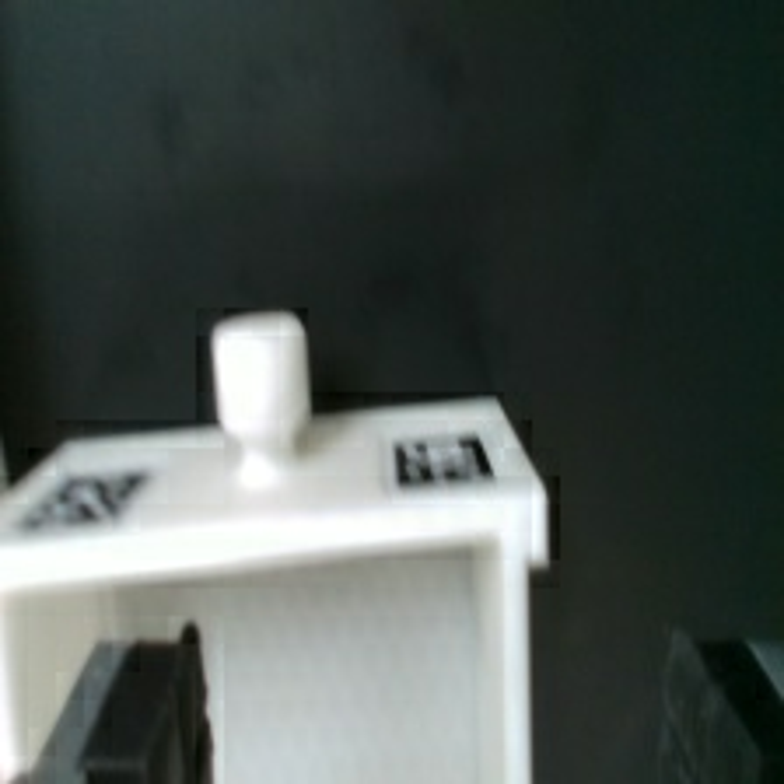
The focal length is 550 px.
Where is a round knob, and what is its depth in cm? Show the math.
Location: (260, 362)
Edges: (219, 391), (306, 386)
Span in the image = √((306 − 219)² + (391 − 386)²) = 87 px
Real span ≈ 1.8 cm
Depth = focal length × real span ÷ span in the image = 550 × 1.8 ÷ 87 = 11.4 cm
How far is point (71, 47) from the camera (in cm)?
13.0
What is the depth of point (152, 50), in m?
0.131
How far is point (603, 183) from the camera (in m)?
0.139
